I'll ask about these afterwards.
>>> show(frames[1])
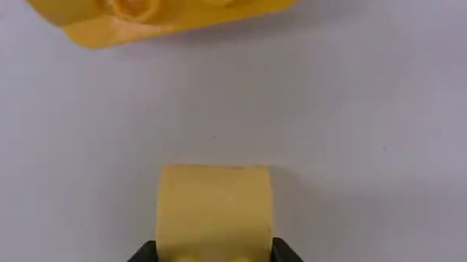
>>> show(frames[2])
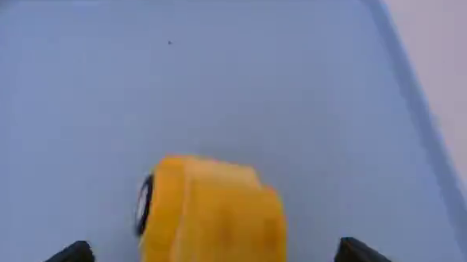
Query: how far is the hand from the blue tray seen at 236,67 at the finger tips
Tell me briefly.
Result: 14 cm in a straight line.
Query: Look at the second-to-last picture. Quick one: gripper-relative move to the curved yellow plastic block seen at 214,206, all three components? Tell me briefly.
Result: About 0 cm left, 2 cm up and 0 cm back.
